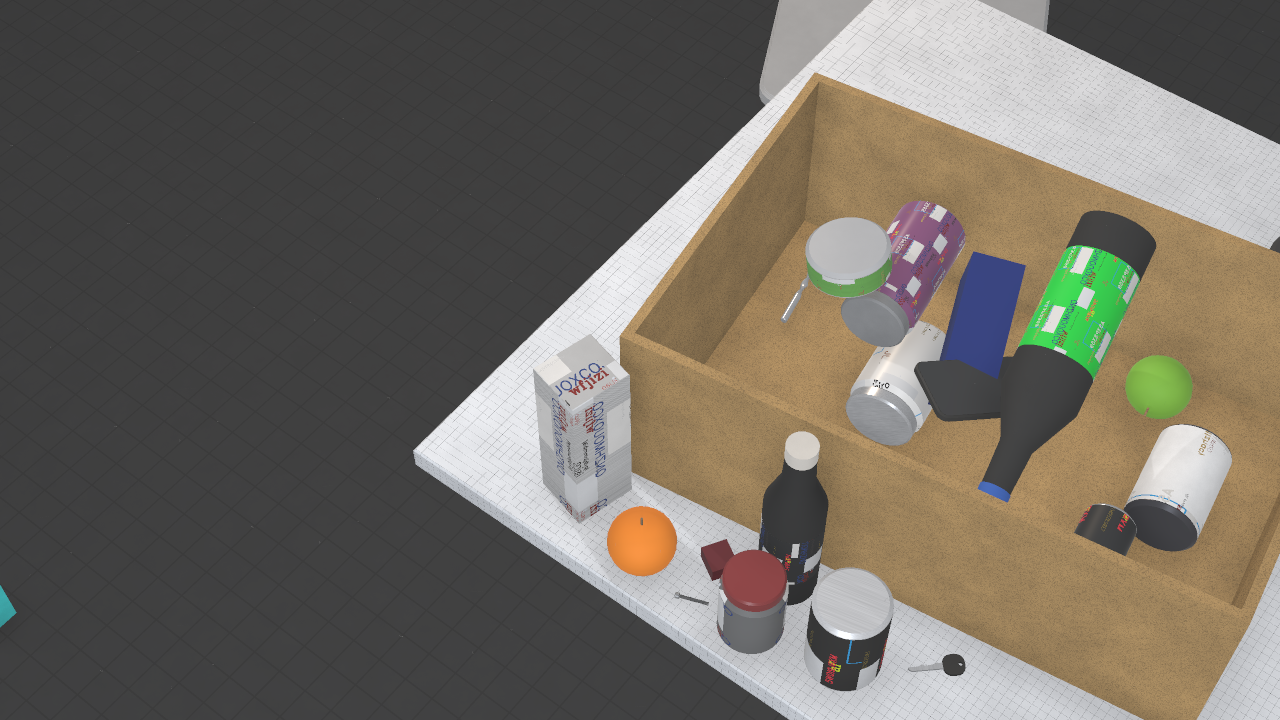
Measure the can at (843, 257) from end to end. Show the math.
Real size ≈ 8.3 cm
Edges: (806, 257), (891, 257)
Apparent size = 891 − 806 = 85 px
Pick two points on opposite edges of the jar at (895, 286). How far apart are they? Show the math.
Real size ≈ 16.1 cm
Edges: (863, 339), (943, 208)
Apparent size = √((943 − 863)² + (339 − 208)²) = 153 px
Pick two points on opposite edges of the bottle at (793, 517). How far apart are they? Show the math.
Real size ≈ 5.8 cm
Edges: (762, 513), (825, 522)
Apparent size = √((825 − 762)² + (522 − 513)²) = 64 px
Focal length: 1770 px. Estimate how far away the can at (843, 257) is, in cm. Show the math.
Distance from the camera = focal length × real size / apparent size = 1770 × 8.3 / 85 = 172.8 cm
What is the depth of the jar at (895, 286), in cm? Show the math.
Distance from the camera = focal length × real size / apparent size = 1770 × 16.1 / 153 = 186.3 cm
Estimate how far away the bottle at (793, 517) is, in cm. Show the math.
Distance from the camera = focal length × real size / apparent size = 1770 × 5.8 / 64 = 160.4 cm
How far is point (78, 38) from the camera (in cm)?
356.1
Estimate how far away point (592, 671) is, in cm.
271.2
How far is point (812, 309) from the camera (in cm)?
193.3
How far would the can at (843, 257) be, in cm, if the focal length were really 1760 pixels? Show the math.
Distance from the camera = focal length × real size / apparent size = 1760 × 8.3 / 85 = 171.9 cm
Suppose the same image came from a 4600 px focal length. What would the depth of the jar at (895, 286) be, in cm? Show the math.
Distance from the camera = focal length × real size / apparent size = 4600 × 16.1 / 153 = 484.1 cm
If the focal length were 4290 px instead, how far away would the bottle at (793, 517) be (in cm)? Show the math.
Distance from the camera = focal length × real size / apparent size = 4290 × 5.8 / 64 = 388.8 cm
